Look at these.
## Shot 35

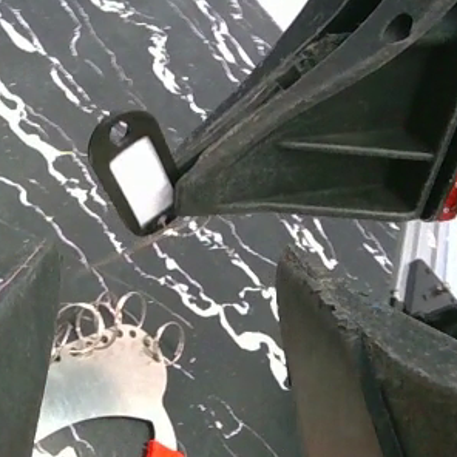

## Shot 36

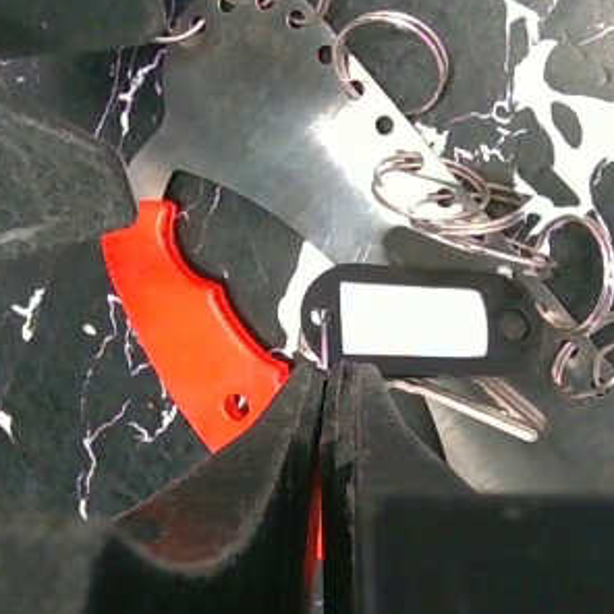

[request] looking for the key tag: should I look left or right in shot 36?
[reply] Right.
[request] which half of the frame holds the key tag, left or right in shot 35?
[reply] Left.
